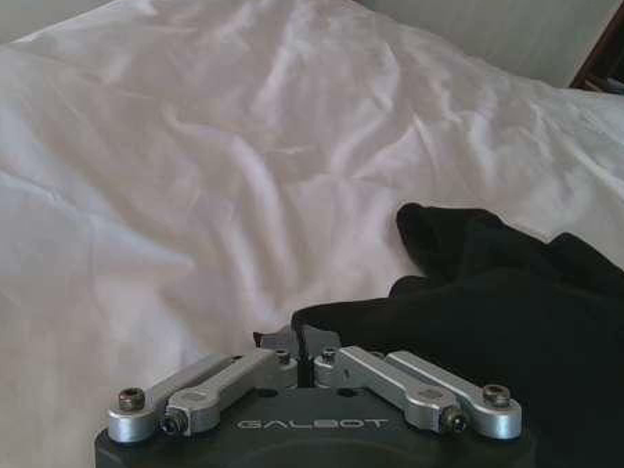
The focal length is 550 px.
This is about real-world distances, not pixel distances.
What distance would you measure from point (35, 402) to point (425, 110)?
0.730m

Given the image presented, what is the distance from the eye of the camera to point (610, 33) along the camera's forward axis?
10.910ft

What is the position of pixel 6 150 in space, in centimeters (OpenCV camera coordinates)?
(-18.9, -5.2, 32.1)

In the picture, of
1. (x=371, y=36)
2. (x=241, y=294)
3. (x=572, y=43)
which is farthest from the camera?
(x=572, y=43)

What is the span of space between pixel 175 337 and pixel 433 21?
3491 mm

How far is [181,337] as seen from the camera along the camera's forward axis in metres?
0.287

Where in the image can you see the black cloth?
[541, 349]

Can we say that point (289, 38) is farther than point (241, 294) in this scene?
Yes

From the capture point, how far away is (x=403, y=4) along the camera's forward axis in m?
3.341

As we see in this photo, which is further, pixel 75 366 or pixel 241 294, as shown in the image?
pixel 241 294

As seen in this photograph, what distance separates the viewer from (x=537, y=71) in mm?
3547

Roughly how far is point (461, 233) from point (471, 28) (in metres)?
3.341

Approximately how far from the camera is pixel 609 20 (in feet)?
11.116

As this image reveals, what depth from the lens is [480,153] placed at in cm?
75.4

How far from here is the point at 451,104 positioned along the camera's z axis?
938 mm

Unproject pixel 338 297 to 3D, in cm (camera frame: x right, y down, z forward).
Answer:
(1.7, 4.3, 37.6)

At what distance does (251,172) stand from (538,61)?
3554 millimetres

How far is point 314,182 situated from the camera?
0.497 m
